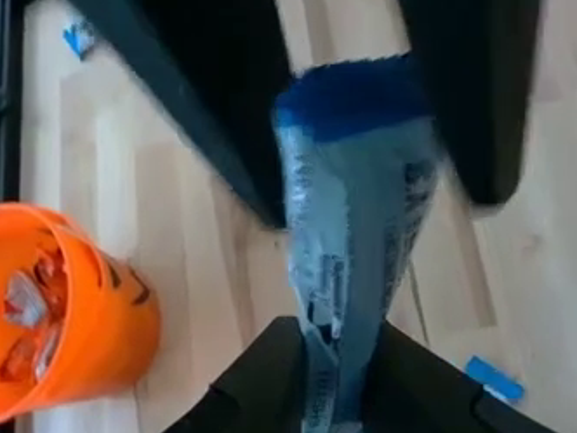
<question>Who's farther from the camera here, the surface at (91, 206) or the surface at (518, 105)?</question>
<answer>Looks like the surface at (91, 206).</answer>
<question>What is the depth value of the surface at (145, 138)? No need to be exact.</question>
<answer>About 51 centimeters.</answer>
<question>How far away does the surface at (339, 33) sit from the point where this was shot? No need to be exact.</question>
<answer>The depth is 45 centimeters.</answer>
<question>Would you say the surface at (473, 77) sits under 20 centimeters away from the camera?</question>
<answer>Yep.</answer>
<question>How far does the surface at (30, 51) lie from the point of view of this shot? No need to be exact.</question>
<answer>Close to 60 centimeters.</answer>
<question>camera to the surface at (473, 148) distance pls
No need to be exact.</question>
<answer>The surface at (473, 148) sits about 7 centimeters away.</answer>
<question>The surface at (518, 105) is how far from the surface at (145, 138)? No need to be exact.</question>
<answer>Somewhere around 47 centimeters.</answer>
